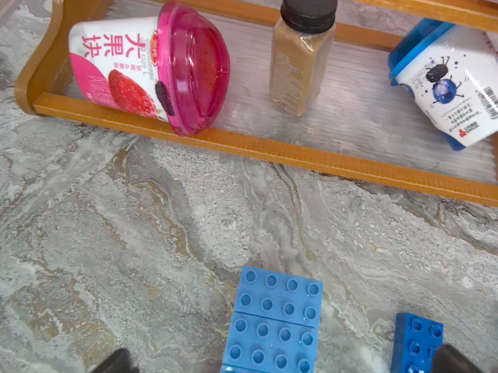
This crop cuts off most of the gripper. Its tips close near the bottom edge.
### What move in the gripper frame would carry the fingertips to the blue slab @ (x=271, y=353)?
left by 9 millimetres, down by 104 millimetres and forward by 79 millimetres

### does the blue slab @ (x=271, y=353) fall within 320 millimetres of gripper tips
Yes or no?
yes

